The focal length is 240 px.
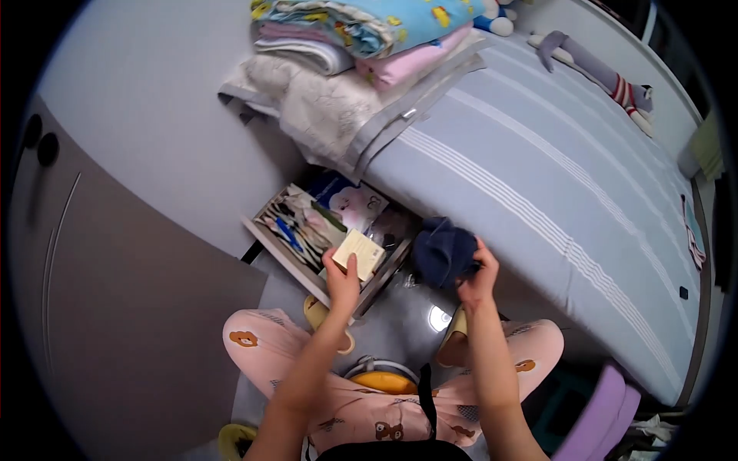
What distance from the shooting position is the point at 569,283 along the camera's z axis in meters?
0.341

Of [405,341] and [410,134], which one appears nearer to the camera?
[410,134]

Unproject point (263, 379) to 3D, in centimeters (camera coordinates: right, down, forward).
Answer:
(-20.7, 29.0, 36.6)

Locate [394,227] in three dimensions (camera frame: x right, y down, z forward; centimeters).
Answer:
(7.7, -1.5, 70.7)

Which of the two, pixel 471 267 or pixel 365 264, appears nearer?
pixel 471 267

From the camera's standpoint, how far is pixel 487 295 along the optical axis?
336mm

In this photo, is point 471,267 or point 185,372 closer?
point 471,267

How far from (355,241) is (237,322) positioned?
0.302 metres

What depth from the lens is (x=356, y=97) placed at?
1.255 ft

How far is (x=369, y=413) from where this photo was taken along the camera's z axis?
38.5 centimetres

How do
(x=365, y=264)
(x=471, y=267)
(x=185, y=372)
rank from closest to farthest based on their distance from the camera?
(x=471, y=267) < (x=365, y=264) < (x=185, y=372)

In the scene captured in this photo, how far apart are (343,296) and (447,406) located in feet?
1.072

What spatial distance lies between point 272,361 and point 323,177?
602mm

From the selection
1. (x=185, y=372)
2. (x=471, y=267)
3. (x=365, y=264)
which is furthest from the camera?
(x=185, y=372)

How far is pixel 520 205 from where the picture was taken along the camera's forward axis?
414 millimetres

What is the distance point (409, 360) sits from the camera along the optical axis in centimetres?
73.9

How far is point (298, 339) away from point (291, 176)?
548 millimetres

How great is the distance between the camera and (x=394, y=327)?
0.836 meters

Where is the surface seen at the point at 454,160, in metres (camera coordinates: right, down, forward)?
(0.183, -0.153, 0.469)

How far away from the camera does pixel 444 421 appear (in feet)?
1.158

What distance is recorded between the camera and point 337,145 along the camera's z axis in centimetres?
44.9

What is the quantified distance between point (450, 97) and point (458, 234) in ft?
1.425

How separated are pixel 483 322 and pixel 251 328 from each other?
1.405 ft
